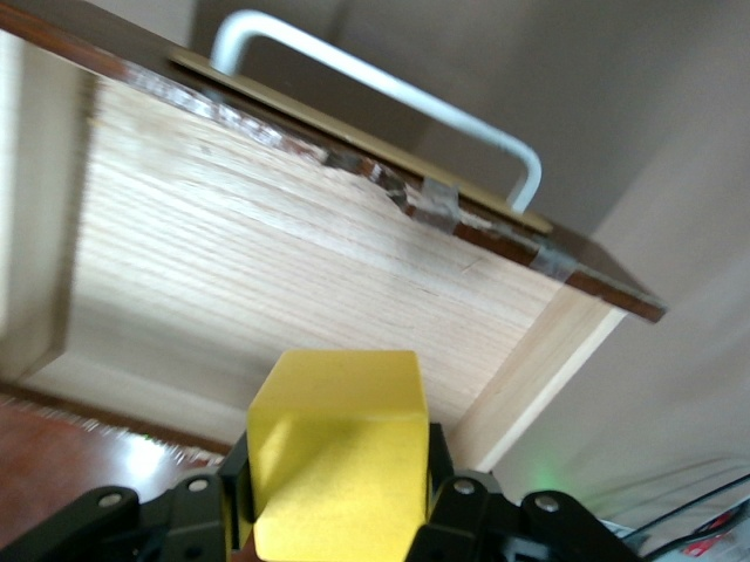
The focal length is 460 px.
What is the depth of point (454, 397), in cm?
36.4
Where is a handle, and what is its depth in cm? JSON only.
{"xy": [246, 24], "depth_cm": 19.4}
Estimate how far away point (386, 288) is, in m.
0.31
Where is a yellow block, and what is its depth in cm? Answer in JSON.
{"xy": [340, 422], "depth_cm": 12.4}
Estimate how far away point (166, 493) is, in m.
0.12
